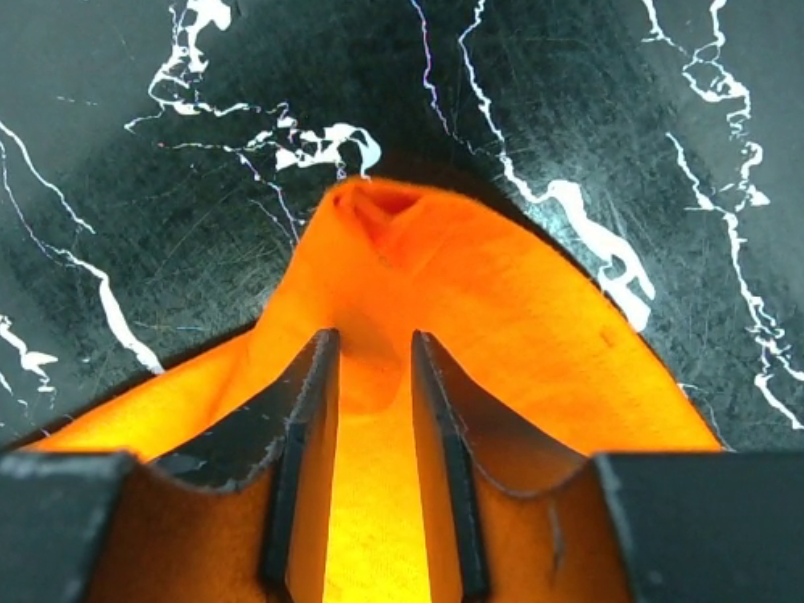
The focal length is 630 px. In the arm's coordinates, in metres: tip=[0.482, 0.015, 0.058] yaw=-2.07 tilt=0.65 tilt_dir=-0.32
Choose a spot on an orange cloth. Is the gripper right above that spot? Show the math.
Orange cloth: pixel (397, 258)
Spot straight below the gripper: (392, 303)
Offset right in the image ≈ 0.002 m
Offset up in the image ≈ 0.013 m
Image right, in the arm's axes = (cos(yaw), sin(yaw)) = (cos(-2.07), sin(-2.07)) = (-0.479, -0.878)
Image up, in the arm's axes = (-sin(yaw), cos(yaw)) = (0.878, -0.479)
Move = offset right × image right + offset up × image up = 0.002 × (-0.479, -0.878) + 0.013 × (0.878, -0.479) = (0.010, -0.008) m
Goal = tip + move = (0.482, 0.015) + (0.010, -0.008) = (0.492, 0.007) m
Length of the move = √(0.010² + (-0.008)²) = 0.013 m
Lined up (within 0.02 m)? 0.013 < 0.02, so yes
